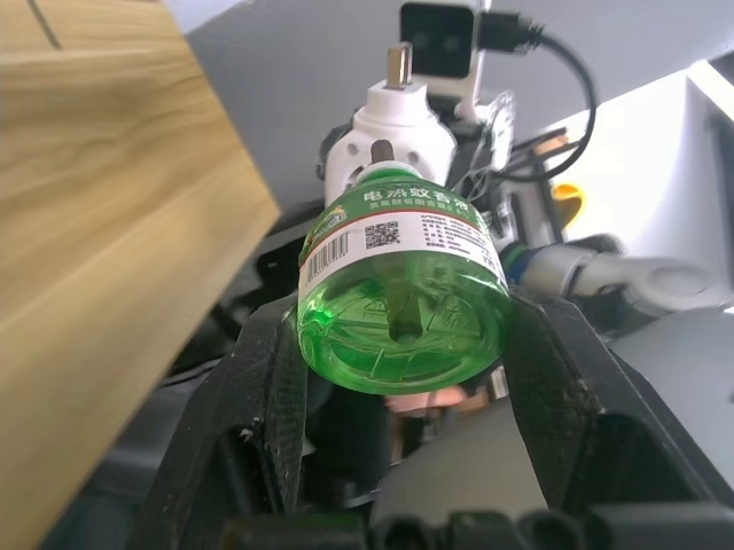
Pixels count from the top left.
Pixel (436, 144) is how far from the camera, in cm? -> 18.1
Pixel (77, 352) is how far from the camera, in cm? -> 31.5
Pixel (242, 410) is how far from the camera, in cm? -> 6.2
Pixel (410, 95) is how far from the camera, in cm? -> 17.4
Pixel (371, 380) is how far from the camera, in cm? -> 9.5
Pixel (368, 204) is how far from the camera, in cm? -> 8.8
